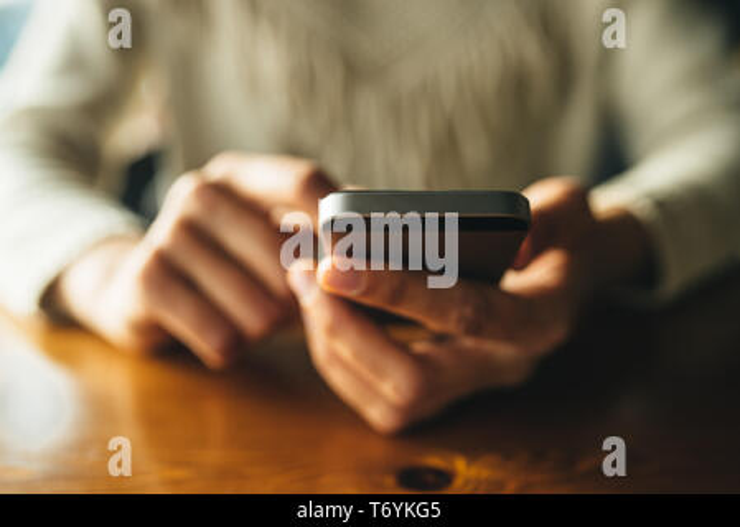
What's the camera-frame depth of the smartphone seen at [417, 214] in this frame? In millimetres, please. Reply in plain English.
The estimated depth of the smartphone seen at [417, 214] from the camera is 253 millimetres.
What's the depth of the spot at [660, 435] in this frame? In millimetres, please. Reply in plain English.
The estimated depth of the spot at [660, 435] from the camera is 338 millimetres.
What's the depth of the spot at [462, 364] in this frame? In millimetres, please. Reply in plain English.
The estimated depth of the spot at [462, 364] from the camera is 356 millimetres.
